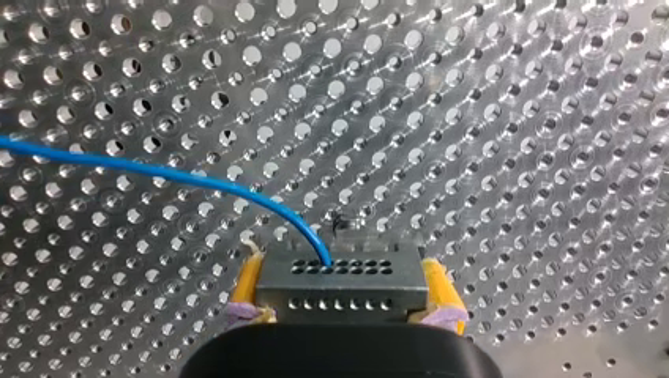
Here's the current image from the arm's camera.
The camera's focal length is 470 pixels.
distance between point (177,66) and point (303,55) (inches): 2.5
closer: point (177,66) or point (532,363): point (177,66)
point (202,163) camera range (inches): 10.2
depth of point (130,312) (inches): 11.7
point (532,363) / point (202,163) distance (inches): 9.8
